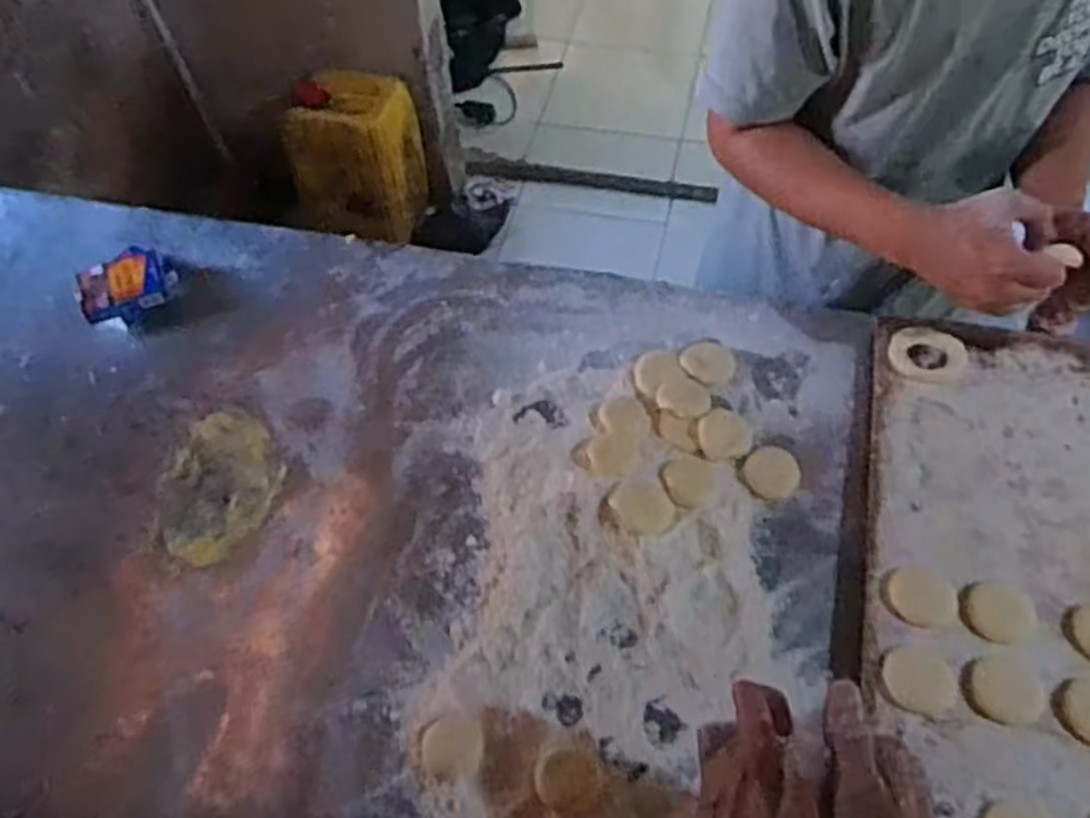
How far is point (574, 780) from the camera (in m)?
0.681
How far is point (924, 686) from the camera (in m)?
0.682
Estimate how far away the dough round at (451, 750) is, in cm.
67.7
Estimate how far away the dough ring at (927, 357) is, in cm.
86.3
